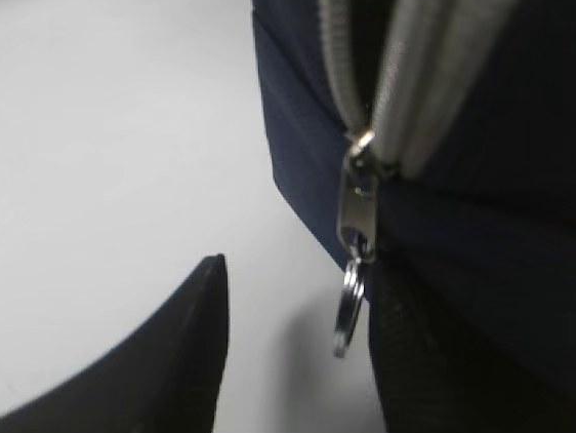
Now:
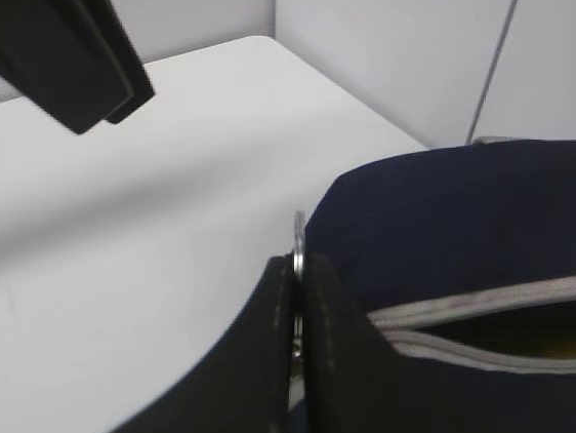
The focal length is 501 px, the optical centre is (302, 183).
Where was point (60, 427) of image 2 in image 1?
[16, 170]
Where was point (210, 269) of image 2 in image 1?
out of view
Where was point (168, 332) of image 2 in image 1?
[160, 58]
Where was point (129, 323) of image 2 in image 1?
[105, 56]
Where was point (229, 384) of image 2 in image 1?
on the gripper
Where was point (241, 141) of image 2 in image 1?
out of view
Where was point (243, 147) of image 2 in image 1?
out of view
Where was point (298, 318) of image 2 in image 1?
on the gripper
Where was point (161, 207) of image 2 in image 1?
out of view
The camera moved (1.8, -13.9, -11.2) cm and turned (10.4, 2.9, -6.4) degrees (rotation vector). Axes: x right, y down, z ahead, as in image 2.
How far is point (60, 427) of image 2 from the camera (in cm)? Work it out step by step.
Same point in image 1: (16, 170)
Lens distortion: small
Corrected for the turn = (16, 170) rotated by (-10.4, -2.9, 6.4) degrees = (-22, 228)
Shift in y = 228 − 427 = -199 px
Pixels from centre = 228 − 183 = 45 px
Depth = (focal length × move down − pixels from centre × move ahead) / shift = (501 × (-13.9) − 45 × (-11.2)) / (-199) = (-6963.9 − (-504)) / (-199) = -6459.9 / (-199) = 32.5 cm
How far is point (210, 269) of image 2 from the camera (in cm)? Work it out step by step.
Same point in image 1: out of view, so can't triangulate
Depth ≈ 42.8 cm
